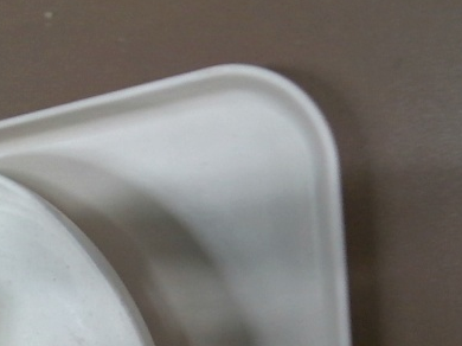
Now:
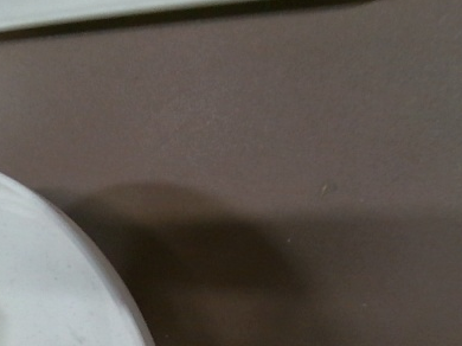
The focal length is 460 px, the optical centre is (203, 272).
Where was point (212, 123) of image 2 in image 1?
out of view
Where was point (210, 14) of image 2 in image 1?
out of view
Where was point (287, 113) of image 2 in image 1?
out of view
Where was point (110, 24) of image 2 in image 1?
out of view
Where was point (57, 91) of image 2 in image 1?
out of view
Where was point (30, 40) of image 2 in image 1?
out of view
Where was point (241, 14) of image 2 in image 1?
out of view
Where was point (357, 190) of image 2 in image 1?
out of view
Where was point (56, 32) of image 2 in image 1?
out of view
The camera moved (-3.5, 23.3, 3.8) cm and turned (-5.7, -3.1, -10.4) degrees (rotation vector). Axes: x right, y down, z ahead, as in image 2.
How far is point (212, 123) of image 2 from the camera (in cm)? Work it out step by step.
Same point in image 1: out of view, so can't triangulate
Depth ≈ 19.0 cm
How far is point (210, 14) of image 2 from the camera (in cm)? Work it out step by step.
Same point in image 1: out of view, so can't triangulate
Depth ≈ 18.1 cm
